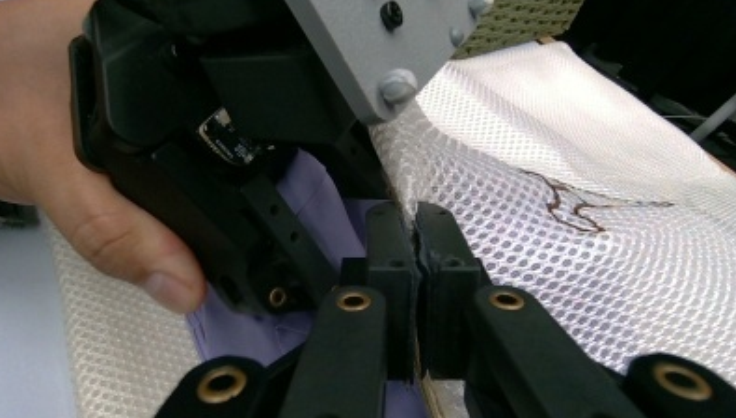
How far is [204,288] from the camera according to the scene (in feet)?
0.32

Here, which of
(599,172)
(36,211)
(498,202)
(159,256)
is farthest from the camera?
(599,172)

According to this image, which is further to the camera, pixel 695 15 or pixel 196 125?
pixel 695 15

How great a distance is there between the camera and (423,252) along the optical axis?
0.11 m

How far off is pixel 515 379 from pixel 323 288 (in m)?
0.07

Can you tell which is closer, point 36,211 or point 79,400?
point 79,400

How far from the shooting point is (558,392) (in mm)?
62

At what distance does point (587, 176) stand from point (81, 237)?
32.2 cm

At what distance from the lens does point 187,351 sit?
0.18 meters

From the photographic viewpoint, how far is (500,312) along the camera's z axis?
0.08m

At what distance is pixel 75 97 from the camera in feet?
0.27

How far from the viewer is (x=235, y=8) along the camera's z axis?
0.06 meters

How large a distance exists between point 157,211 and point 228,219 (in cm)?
1.6

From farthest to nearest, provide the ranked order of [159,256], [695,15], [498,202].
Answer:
[695,15], [498,202], [159,256]

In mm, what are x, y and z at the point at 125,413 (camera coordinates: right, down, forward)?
(-95, 80, 159)

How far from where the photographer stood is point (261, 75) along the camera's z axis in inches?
2.60

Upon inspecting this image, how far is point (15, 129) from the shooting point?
0.286ft

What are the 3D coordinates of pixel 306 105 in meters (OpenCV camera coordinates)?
(-0.010, -0.017, 0.068)

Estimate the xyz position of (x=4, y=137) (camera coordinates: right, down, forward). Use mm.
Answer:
(-78, -16, 88)

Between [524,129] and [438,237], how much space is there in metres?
0.25

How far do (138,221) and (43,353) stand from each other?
0.13 metres

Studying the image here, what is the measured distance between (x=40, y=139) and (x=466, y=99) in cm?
29.4

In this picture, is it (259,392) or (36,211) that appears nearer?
(259,392)
